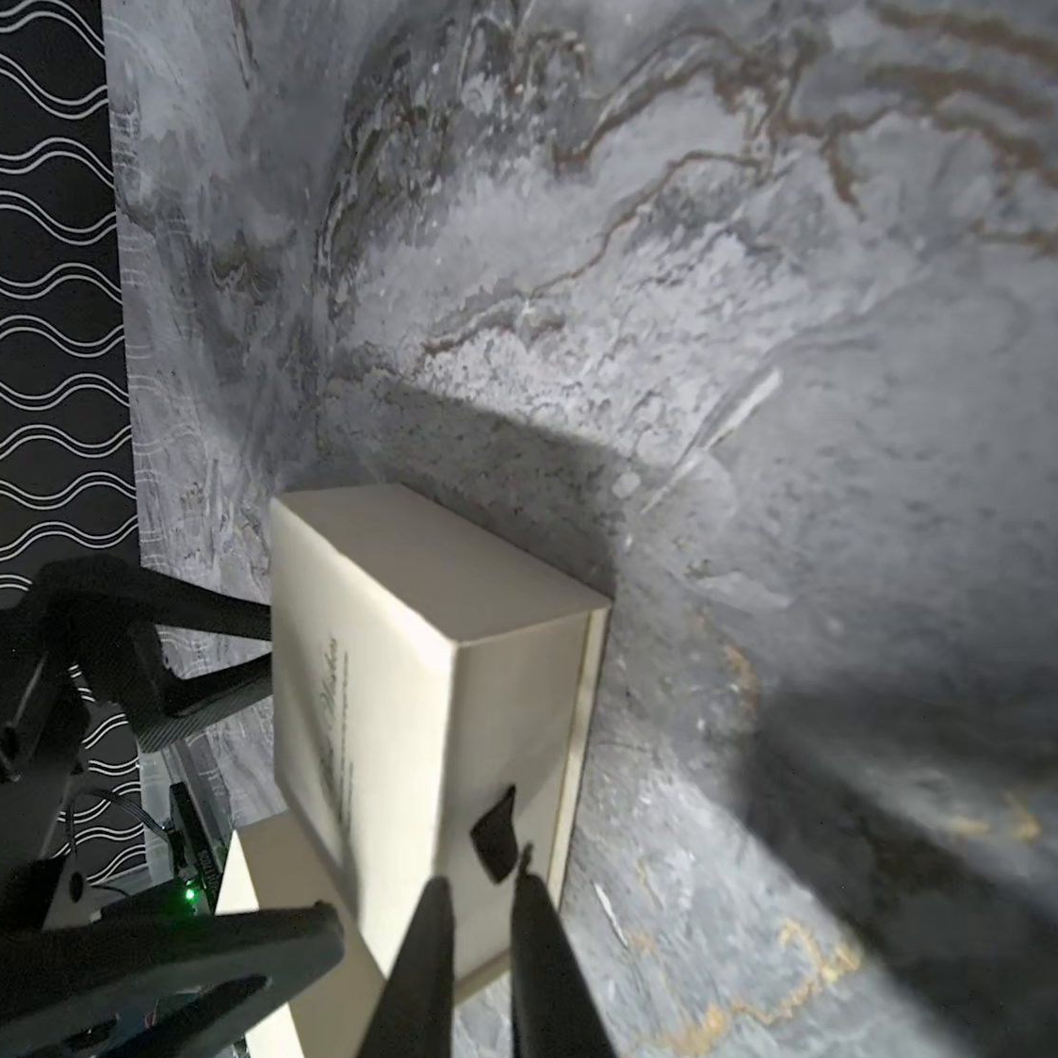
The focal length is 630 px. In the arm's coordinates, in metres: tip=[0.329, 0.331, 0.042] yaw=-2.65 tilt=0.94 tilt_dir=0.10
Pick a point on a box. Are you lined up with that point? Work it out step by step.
Box: at (436, 642)
Spot straight below the gripper: (641, 830)
Error right in the picture ≈ -0.012 m
Error up in the picture ≈ 0.037 m
Picture right, in the arm's axes = (cos(yaw), sin(yaw)) = (cos(-2.65), sin(-2.65)) = (-0.882, -0.472)
Picture up, in the arm's axes = (-sin(yaw), cos(yaw)) = (0.472, -0.882)
Move = error right * picture right + error up * picture up = -0.012 * (-0.882, -0.472) + 0.037 * (0.472, -0.882) = (0.028, -0.027) m
Target = tip + move = (0.329, 0.331) + (0.028, -0.027) = (0.357, 0.304) m
Distance to move = sqrt(0.028^2 + (-0.027)^2) = 0.039 m
Lined up (within 0.02 m)? 0.039 >= 0.02, so no
